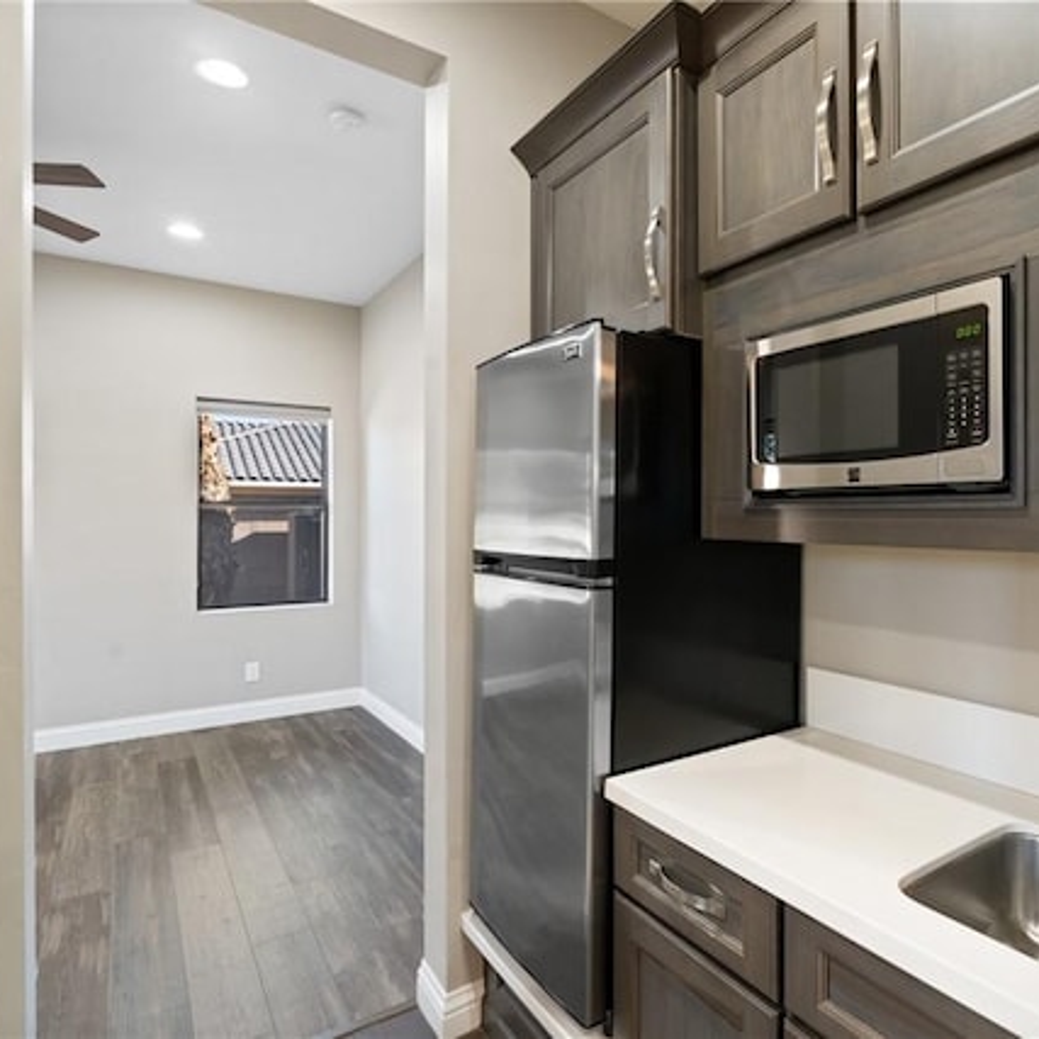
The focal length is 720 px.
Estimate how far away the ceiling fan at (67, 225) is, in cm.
264.3
